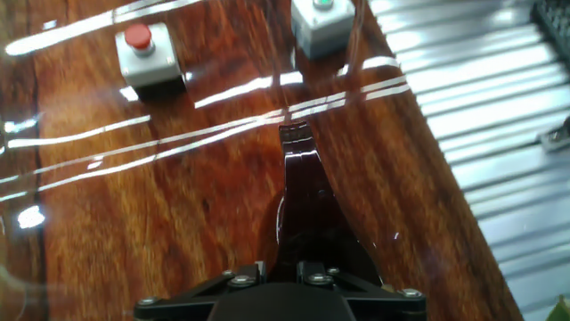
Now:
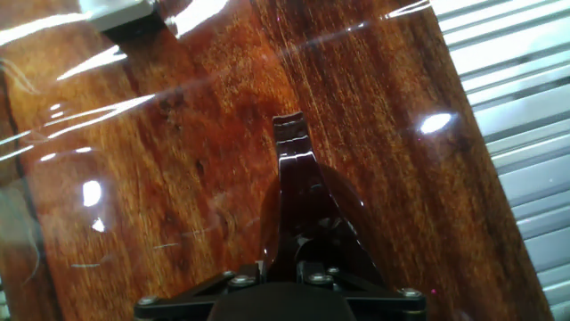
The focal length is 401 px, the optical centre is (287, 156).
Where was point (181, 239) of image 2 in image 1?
[181, 271]
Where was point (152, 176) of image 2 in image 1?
[161, 211]
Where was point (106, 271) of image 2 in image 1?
[103, 300]
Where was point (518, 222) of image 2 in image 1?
[500, 265]
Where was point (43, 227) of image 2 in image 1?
[48, 256]
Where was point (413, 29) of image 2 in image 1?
[395, 101]
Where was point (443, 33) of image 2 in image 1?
[421, 106]
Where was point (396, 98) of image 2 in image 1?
[383, 154]
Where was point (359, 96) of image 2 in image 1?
[351, 151]
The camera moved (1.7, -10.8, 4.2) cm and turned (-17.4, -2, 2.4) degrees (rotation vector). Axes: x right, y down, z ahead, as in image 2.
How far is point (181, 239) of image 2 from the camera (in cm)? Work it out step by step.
Match in image 1: (181, 271)
Lens distortion: small
With the camera's turn undone = (181, 271) rotated by (17.4, 2, -2.4) degrees = (202, 150)
Disparity in y = 150 - 239 = -89 px
Pixels from centre = 150 - 156 = -6 px
Depth = (focal length * move down - pixels from centre * move ahead) / disparity = (401 * (-10.8) - (-6) * 4.2) / (-89) = (-4330.8 - (-25.2)) / (-89) = -4305.6 / (-89) = 48.4 cm
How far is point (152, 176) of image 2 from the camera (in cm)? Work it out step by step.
Match in image 1: (161, 211)
Lens distortion: small
With the camera's turn undone = (161, 211) rotated by (17.4, 2, -2.4) degrees = (176, 93)
Disparity in y = 93 - 176 = -83 px
Pixels from centre = 93 - 156 = -63 px
Depth = (focal length * move down - pixels from centre * move ahead) / disparity = (401 * (-10.8) - (-63) * 4.2) / (-83) = (-4330.8 - (-264.6)) / (-83) = -4066.2 / (-83) = 49.0 cm
